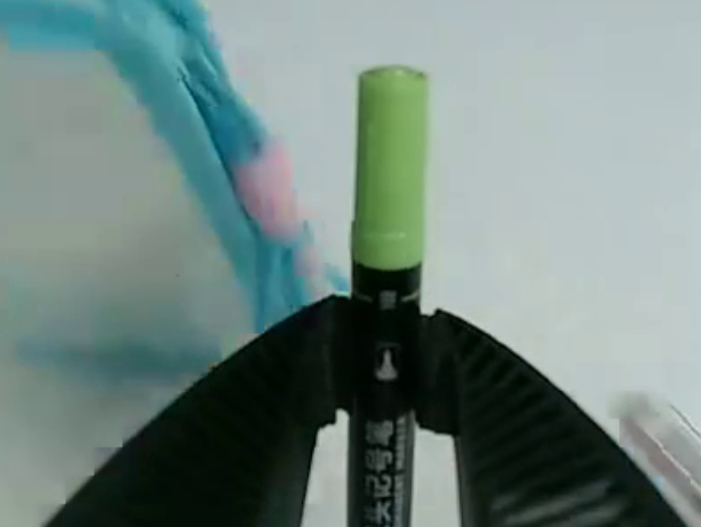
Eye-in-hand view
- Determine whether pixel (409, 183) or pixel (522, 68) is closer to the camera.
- Pixel (409, 183)
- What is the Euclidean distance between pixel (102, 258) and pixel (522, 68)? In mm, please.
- ~213 mm
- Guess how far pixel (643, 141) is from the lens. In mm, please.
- ~362 mm
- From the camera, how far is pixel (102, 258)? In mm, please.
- ~348 mm
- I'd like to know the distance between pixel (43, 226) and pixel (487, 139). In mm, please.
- ~199 mm
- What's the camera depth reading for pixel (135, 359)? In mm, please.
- ~328 mm
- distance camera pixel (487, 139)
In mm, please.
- ~366 mm
